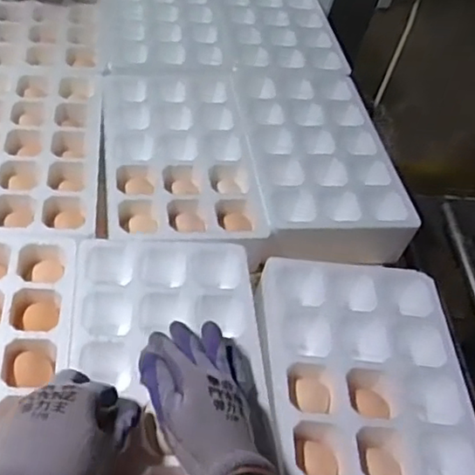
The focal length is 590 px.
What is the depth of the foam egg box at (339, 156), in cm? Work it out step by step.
Edge pixels: (328, 76), (328, 261)
Actual size ≈ 24.8 cm
Apparent size = 261 - 76 = 185 px
Distance from the camera = focal length × actual size / apparent size = 590 × 24.8 / 185 = 79.1 cm
